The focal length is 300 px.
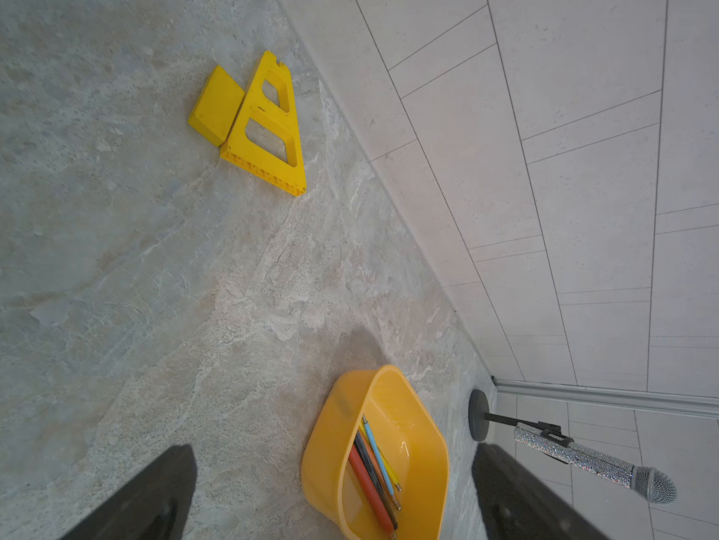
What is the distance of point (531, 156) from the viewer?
43.9cm

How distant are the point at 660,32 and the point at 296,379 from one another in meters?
0.480

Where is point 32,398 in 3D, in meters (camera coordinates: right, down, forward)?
(-0.185, 0.068, 0.152)

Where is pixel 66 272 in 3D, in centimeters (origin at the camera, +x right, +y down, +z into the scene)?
(-18.1, 0.1, 17.2)

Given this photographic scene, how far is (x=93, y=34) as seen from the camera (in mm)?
202

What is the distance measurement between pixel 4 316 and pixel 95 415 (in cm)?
7.3

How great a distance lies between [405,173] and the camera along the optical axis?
1.666ft

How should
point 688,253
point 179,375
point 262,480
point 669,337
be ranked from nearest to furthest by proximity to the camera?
point 179,375 < point 262,480 < point 688,253 < point 669,337

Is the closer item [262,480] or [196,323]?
[196,323]

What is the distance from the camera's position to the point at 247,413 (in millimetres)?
258

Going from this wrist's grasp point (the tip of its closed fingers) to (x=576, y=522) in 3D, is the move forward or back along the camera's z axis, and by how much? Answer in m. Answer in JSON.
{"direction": "back", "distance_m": 0.027}

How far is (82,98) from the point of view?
19.1 centimetres

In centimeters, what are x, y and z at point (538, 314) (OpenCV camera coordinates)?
(37.7, 9.2, 67.1)

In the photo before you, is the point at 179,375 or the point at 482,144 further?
the point at 482,144

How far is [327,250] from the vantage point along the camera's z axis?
14.70 inches

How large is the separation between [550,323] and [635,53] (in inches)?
19.04

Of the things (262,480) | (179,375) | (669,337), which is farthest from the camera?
(669,337)

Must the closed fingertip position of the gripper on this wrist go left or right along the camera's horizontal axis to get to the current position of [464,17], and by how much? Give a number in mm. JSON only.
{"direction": "right", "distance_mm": 120}

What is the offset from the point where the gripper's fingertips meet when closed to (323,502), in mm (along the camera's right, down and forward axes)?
(-25, 144, 172)

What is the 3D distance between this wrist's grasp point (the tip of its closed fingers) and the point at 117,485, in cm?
18.7

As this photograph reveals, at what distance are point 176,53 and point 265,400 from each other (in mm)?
295

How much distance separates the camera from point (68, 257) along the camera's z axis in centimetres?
17.4

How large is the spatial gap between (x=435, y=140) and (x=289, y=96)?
0.223 meters

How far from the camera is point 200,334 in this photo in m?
0.233

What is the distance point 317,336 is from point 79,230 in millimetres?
228

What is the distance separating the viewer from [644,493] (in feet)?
1.639

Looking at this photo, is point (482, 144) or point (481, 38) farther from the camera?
point (482, 144)
